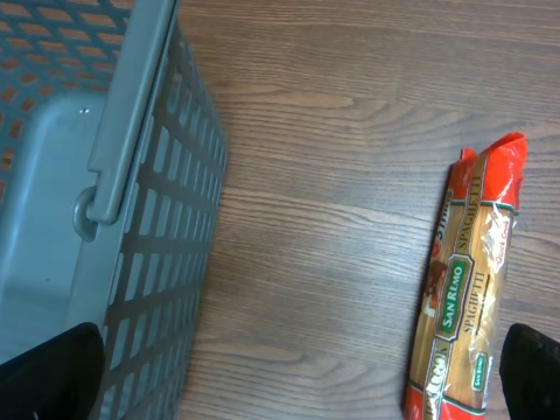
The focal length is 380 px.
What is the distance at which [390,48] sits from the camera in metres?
0.43

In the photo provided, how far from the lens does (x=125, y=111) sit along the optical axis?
16.9 cm

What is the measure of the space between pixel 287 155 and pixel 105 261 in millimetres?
286

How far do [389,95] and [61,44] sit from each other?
0.33 meters

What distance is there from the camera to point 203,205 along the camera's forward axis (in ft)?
1.14

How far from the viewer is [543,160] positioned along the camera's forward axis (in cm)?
38.9

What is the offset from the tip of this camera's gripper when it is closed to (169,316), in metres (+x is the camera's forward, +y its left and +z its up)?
(0.197, 0.087, -0.047)

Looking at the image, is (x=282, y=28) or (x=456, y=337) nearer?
(x=456, y=337)

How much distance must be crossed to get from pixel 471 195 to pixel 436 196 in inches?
2.11

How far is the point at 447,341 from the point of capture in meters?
0.34

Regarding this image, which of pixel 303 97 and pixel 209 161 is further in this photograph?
pixel 303 97

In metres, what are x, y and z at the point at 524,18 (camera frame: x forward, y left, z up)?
(0.413, -0.276, 0.217)

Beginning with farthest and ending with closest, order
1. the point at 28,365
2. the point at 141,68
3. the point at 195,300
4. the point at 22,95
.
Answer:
the point at 22,95
the point at 195,300
the point at 141,68
the point at 28,365

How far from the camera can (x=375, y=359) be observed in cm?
38.5

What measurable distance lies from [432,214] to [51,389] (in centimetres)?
38.8

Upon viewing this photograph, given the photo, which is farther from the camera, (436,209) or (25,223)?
(25,223)

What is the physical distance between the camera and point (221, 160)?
1.300 feet

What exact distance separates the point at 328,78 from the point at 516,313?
1.053 feet

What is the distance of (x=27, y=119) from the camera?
445 mm

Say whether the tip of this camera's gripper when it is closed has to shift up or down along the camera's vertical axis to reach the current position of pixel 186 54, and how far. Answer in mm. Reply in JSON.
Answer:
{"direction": "up", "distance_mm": 129}

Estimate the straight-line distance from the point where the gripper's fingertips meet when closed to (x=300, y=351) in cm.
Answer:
32.3

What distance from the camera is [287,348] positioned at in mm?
399

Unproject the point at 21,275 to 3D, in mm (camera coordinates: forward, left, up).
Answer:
(438, 293, -75)

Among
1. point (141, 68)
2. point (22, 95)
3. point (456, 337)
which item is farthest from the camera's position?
point (22, 95)

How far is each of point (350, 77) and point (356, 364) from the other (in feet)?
1.03

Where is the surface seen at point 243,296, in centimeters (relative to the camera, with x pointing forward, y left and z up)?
(41.2, 3.9, -9.4)

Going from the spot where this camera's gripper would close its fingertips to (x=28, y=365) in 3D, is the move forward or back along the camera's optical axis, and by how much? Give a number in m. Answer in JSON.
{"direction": "back", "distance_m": 0.027}
